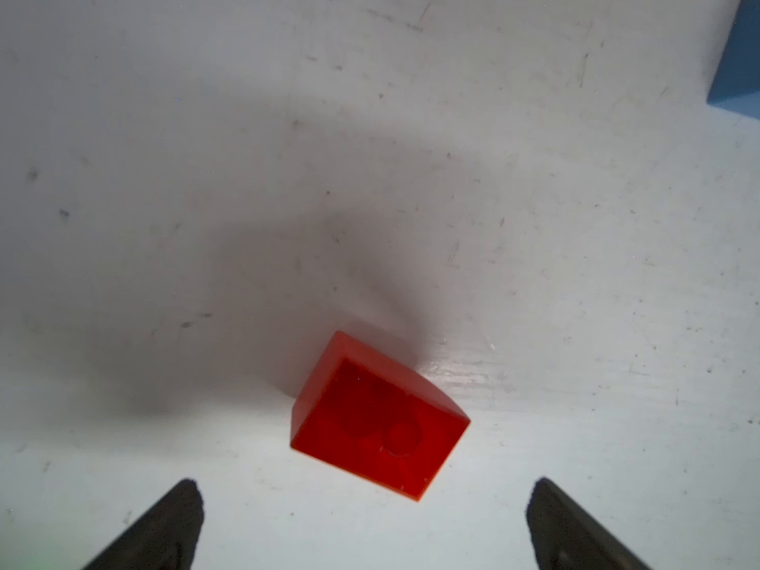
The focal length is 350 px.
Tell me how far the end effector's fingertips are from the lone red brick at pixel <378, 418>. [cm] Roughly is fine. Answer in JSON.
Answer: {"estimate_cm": 2}
